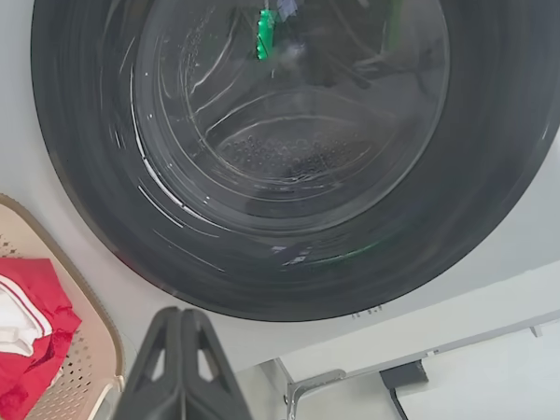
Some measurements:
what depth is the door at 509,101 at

approx. 43.9cm

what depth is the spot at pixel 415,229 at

approx. 48.1cm

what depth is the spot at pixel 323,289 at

approx. 48.0cm

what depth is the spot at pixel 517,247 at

approx. 53.7cm

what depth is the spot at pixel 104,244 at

approx. 49.5cm

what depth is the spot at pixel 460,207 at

approx. 47.0cm

